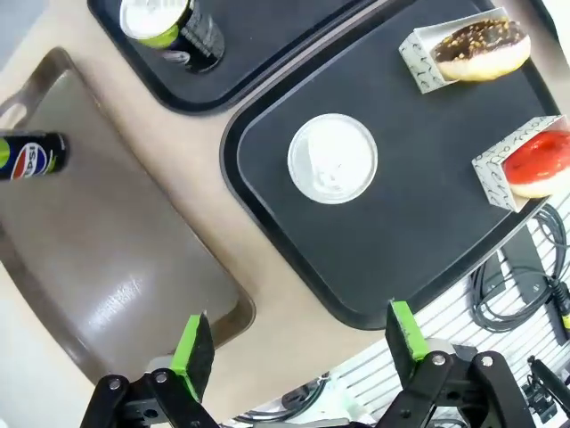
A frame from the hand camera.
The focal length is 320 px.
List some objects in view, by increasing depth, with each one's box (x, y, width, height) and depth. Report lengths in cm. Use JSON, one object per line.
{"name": "white round lid", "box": [119, 0, 69, 40], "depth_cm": 16.4}
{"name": "chocolate frosted donut", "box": [432, 18, 99, 63], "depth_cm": 18.1}
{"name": "black soda can", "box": [119, 0, 106, 72], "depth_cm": 18.6}
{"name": "red glazed donut", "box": [503, 131, 67, 67], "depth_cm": 21.2}
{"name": "black soda can", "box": [0, 131, 69, 49], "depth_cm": 22.4}
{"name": "white patterned paper box", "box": [399, 8, 110, 86], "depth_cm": 23.4}
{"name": "white patterned paper box", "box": [472, 116, 96, 96], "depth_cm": 25.9}
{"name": "black serving tray", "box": [87, 0, 286, 114], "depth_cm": 26.9}
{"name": "white round lid", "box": [288, 113, 90, 91], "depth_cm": 29.3}
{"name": "black serving tray", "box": [221, 0, 338, 329], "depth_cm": 30.5}
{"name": "brown metal baking tray", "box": [0, 48, 255, 333], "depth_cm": 32.9}
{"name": "black cable", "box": [471, 204, 99, 129], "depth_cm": 44.3}

